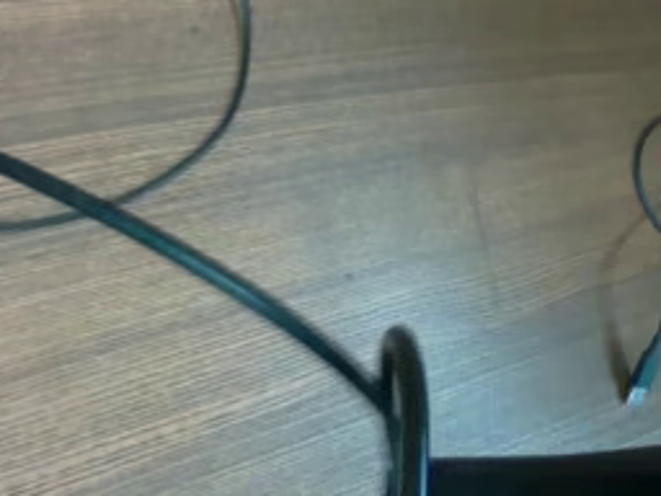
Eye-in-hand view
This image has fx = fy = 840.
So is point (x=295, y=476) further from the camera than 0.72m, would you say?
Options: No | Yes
No
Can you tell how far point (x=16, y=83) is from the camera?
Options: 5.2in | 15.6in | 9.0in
15.6in
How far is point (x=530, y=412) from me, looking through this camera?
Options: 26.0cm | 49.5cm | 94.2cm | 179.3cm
49.5cm
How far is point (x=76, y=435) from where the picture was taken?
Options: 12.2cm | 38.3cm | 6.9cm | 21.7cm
38.3cm
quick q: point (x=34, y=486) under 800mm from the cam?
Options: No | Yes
Yes
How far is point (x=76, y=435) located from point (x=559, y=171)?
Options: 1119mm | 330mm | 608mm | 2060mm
330mm
